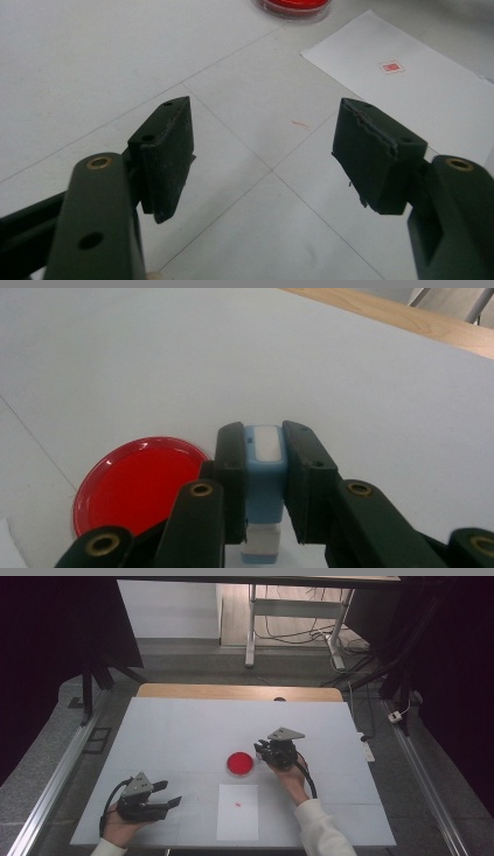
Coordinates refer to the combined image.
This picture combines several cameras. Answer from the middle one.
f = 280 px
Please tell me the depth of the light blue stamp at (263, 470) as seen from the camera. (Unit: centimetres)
8.8 centimetres
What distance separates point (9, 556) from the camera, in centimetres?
13.7 centimetres
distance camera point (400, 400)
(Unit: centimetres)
20.8 centimetres
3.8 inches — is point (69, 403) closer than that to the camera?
No
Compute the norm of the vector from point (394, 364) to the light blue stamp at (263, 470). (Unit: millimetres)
201 millimetres
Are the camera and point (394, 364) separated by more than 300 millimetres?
No
